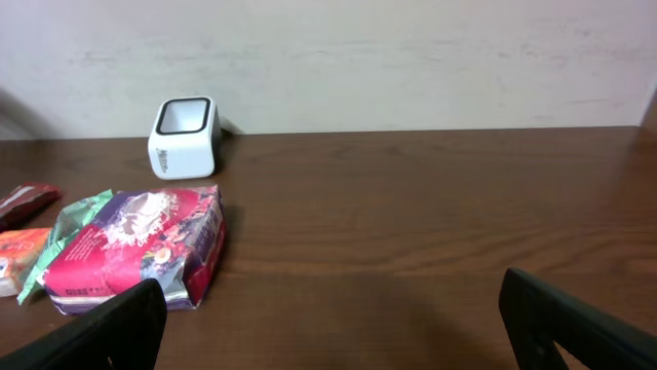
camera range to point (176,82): 56.8 centimeters
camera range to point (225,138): 60.5 centimeters
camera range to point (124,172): 50.7 centimeters
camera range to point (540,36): 51.7 centimeters
